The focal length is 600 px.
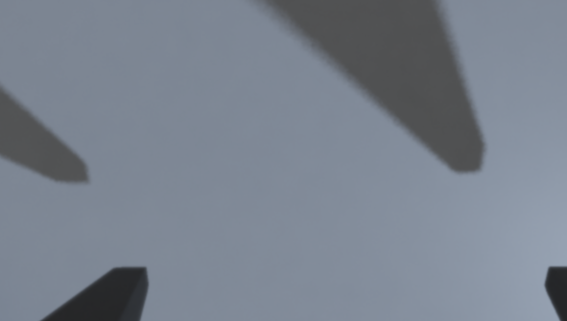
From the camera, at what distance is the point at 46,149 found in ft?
0.371

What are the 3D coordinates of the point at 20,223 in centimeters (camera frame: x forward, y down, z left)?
(12.0, 1.3, 5.3)

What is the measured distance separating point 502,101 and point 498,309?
49 mm

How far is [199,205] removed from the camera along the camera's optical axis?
11.9cm

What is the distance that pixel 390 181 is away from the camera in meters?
0.117

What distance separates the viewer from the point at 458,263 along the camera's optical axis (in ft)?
0.412

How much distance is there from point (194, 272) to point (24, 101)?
0.048 meters

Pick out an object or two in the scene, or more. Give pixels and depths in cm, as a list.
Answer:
- tray (271, 158): 11.4 cm

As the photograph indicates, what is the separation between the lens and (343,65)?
4.19 inches

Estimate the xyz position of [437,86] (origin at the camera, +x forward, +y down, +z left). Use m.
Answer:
(0.108, -0.013, -0.028)

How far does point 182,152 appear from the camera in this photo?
114mm

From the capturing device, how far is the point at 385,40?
105 millimetres

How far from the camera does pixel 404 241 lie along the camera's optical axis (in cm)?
12.3
